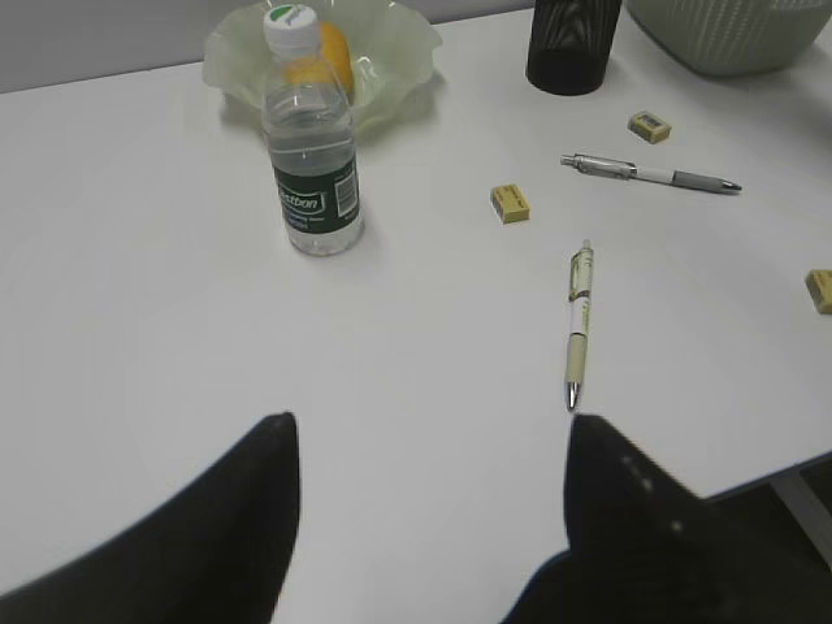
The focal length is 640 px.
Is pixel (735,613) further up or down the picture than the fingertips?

Down

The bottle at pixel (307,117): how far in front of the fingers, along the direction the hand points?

31 cm

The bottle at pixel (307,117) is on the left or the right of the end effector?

Left

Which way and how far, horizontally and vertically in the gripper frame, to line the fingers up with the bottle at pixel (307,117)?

Left by 7 cm / up by 3 cm

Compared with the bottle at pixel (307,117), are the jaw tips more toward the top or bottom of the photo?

Bottom

